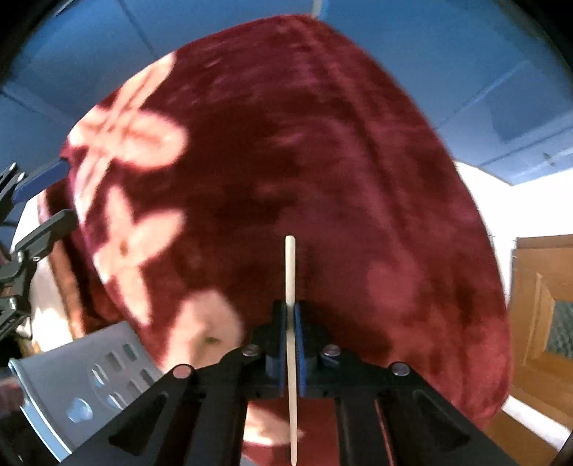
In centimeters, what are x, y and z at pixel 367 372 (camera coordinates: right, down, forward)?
(2.8, 4.7, 6.2)

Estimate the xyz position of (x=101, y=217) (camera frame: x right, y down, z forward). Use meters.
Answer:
(-0.151, -0.016, 0.137)

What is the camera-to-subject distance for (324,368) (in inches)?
2.67

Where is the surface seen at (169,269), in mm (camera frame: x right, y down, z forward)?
(-79, 23, 135)

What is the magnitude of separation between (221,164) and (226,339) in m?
0.12

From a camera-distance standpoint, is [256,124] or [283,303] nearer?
[283,303]

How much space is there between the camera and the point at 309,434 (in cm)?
12.5

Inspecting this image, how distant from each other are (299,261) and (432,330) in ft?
0.39

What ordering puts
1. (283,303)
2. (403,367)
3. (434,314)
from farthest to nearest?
(434,314) > (283,303) > (403,367)

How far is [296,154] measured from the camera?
0.464ft

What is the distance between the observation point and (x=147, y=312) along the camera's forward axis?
0.13 metres

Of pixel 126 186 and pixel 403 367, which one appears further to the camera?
pixel 126 186

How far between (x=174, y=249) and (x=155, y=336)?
67mm

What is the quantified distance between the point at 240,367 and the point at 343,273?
0.291 feet

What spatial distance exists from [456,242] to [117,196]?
0.27 metres

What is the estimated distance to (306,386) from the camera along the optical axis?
0.06m

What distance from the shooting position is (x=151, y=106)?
0.14m

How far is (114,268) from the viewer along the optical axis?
13.4cm

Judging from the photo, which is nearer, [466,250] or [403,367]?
[403,367]

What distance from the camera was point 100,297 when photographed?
134 millimetres

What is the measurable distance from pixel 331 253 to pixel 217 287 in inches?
2.97

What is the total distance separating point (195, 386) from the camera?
5.5 centimetres

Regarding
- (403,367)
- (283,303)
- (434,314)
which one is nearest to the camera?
(403,367)
